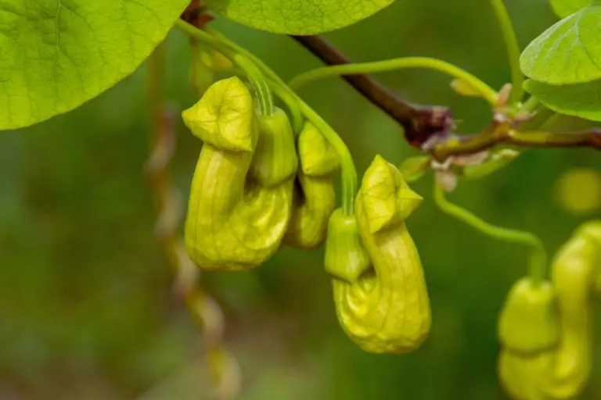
<question>The flower bud at <312, 190> — depth? Roughly is fine. Reply in plain English.</question>
<answer>Roughly 8 inches.</answer>
<question>dist the flower bud at <312, 190> to the brown twig at <387, 99>? Roughly is fine. Reply in plain English.</question>
<answer>It's about 1 inch.</answer>
<question>Does the gap between the lens and the green stem at <397, 65> exceed 6.3 inches?</question>
<answer>yep</answer>
<question>From where this photo was taken, how far away is the spot at <73, 75>? Roughly is fine. Reply in plain English.</question>
<answer>About 7 inches from the camera.</answer>
<question>At what distance from the camera does the curved flower tube at <391, 271> appear? Roughly is fine. Reply in plain English.</question>
<answer>Looks like 8 inches.</answer>
<question>Would you say the brown twig at <387, 99> lies more than 3.6 inches from where the camera is?</question>
<answer>yep</answer>
